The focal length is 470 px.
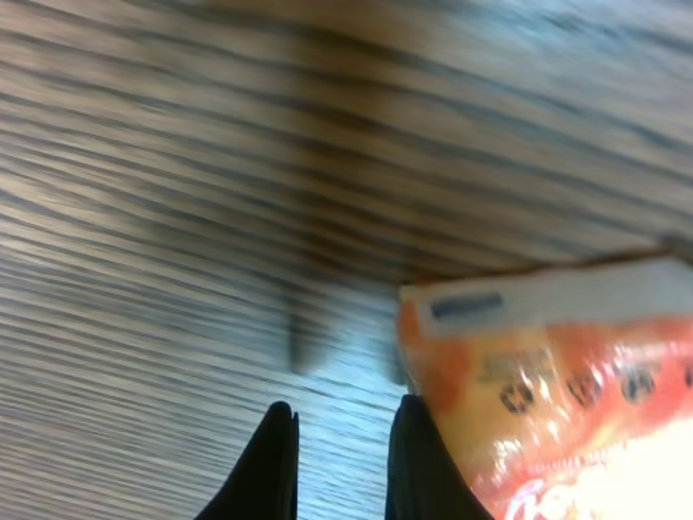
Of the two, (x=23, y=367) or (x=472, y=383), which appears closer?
(x=472, y=383)

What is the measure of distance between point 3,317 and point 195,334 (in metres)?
0.048

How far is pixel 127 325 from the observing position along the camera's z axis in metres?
0.106

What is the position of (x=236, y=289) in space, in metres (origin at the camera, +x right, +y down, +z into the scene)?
(-0.024, 0.006, 0.100)

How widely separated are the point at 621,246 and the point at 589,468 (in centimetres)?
4.2

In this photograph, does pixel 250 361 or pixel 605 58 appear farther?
pixel 250 361

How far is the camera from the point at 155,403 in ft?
0.376

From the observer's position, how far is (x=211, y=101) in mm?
85

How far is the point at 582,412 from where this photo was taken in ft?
0.277

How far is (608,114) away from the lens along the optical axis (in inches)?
3.19

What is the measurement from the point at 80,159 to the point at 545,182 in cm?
9.0

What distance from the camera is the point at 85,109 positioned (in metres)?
0.087

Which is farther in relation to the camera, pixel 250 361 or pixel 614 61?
pixel 250 361

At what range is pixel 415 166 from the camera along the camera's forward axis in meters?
0.087

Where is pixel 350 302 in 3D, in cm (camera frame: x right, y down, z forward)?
(0.1, 0.9, 9.9)

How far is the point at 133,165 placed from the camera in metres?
0.091

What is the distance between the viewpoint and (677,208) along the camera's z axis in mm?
86

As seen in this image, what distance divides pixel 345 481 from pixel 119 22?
4.46 inches

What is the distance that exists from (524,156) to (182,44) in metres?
0.064

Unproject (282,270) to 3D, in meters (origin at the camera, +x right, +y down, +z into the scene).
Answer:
(-0.013, 0.002, 0.097)
